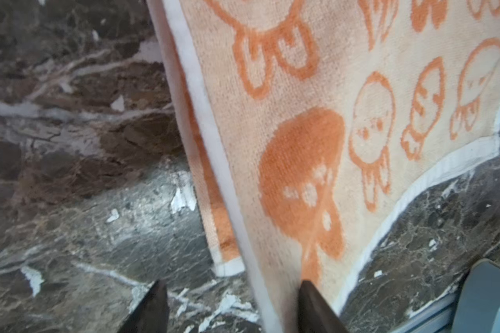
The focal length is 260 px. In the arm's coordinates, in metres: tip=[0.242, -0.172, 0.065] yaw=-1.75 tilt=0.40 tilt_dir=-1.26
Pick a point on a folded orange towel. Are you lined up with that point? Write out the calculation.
Folded orange towel: at (333, 73)
Where the gripper would land: (192, 213)
Offset right in the image ≈ 0.068 m
Offset up in the image ≈ 0.071 m
Image right, in the arm's axes = (cos(yaw), sin(yaw)) = (cos(-1.75), sin(-1.75)) = (-0.178, -0.984)
Image up, in the arm's axes = (-sin(yaw), cos(yaw)) = (0.984, -0.178)
Move = offset right × image right + offset up × image up = 0.068 × (-0.178, -0.984) + 0.071 × (0.984, -0.178) = (0.058, -0.080) m
Goal = tip + move = (0.242, -0.172) + (0.058, -0.080) = (0.300, -0.252) m
Distance to move = √(0.058² + (-0.080)²) = 0.099 m
Lined up (within 0.02 m)? 0.099 ≥ 0.02, so no
